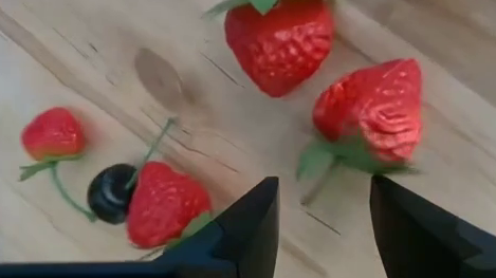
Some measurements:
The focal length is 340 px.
Operator: To grab the red strawberry at pixel [170, 200], should the operator jog the gripper to the left or right, as seen in the camera image?
(A) right (B) left
Robot: B
Operator: If this photo were rotated 180 degrees, would the dark cherry at pixel [110, 198] end up right of centre?
(A) yes (B) no
Robot: A
Operator: If the robot was trying to centre the red strawberry at pixel [170, 200], did its aim overshoot to the right?
(A) yes (B) no
Robot: A
